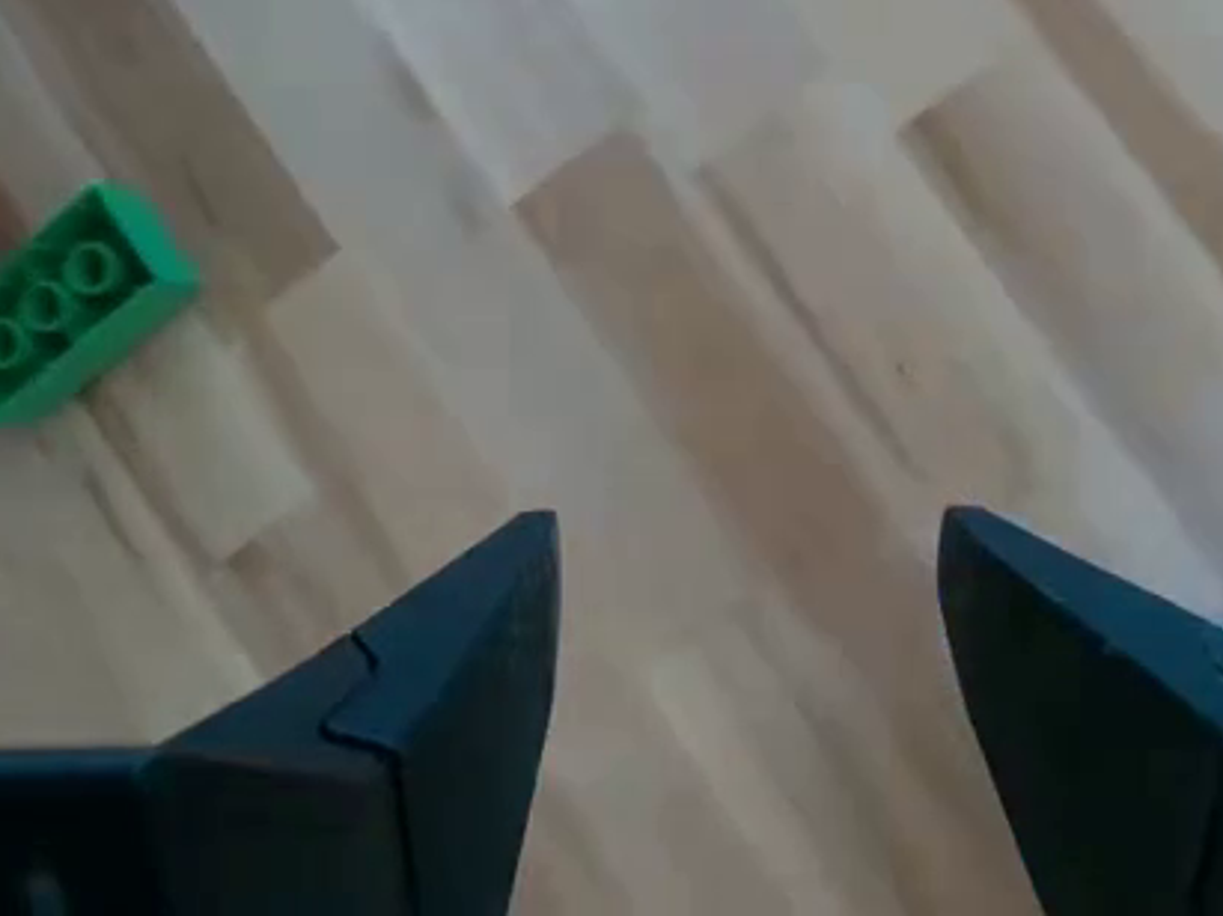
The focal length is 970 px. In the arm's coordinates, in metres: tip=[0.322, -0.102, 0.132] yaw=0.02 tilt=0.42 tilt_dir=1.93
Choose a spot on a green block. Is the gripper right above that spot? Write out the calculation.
Green block: at (52, 319)
Where the gripper would land: (789, 472)
Error right in the image ~ -0.193 m
Error up in the image ~ 0.039 m
Image right, in the arm's axes = (cos(yaw), sin(yaw)) = (cos(0.02), sin(0.02)) = (1.000, 0.020)
Image up, in the arm's axes = (-sin(yaw), cos(yaw)) = (-0.020, 1.000)
Move = error right * image right + error up * image up = -0.193 * (1.000, 0.020) + 0.039 * (-0.020, 1.000) = (-0.194, 0.035) m
Target = tip + move = (0.322, -0.102) + (-0.194, 0.035) = (0.128, -0.067) m
Distance to move = sqrt((-0.194)**2 + 0.035**2) = 0.197 m
Lined up (within 0.02 m)? 0.197 >= 0.02, so no
